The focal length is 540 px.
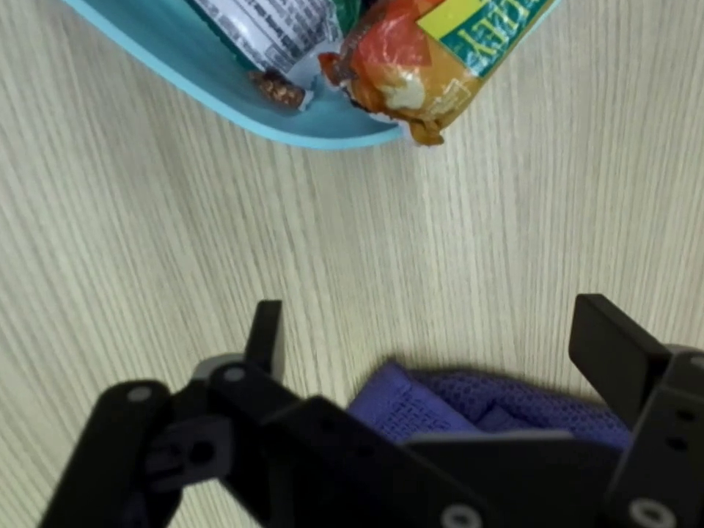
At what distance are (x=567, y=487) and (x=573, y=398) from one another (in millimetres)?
237

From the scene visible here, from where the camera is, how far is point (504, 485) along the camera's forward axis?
0.085m

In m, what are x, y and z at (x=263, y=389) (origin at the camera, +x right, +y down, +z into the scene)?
(-0.018, 0.025, 0.106)

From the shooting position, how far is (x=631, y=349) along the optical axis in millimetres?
129

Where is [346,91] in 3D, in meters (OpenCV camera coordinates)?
(-0.002, -0.053, 0.162)

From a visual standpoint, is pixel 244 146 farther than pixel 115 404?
Yes

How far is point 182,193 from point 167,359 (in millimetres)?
83

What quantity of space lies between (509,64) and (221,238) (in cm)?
13.4

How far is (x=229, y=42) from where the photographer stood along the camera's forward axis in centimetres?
16.1

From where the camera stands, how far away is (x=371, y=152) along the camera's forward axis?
0.707 ft

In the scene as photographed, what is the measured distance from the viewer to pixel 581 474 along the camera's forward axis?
8.7 centimetres

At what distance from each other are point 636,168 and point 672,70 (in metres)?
0.041

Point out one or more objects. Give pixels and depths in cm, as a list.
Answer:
- orange-and-green bar [425, 70]: 15.4 cm
- light-blue oval tray [301, 137]: 17.6 cm

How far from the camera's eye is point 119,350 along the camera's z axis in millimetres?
238

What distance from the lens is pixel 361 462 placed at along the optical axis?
3.21 inches

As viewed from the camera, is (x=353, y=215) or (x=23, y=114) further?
(x=353, y=215)

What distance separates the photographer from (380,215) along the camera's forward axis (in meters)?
0.230
